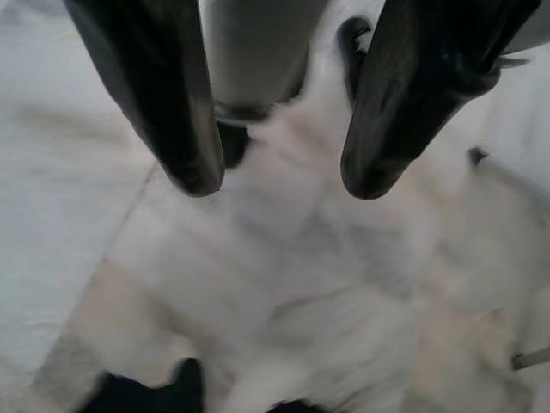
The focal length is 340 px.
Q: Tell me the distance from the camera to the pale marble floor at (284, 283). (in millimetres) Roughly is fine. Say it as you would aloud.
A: Six hundred thirty-one millimetres
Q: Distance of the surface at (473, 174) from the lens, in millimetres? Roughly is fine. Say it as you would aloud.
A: Seven hundred forty-two millimetres
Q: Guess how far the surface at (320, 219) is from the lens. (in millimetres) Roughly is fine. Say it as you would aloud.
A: Six hundred forty-two millimetres
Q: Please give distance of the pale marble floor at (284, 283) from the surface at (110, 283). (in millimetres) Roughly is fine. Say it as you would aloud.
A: Three hundred six millimetres
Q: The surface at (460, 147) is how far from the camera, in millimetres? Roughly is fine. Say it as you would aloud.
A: Seven hundred nine millimetres
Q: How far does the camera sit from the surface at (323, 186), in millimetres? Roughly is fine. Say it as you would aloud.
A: Six hundred forty-two millimetres
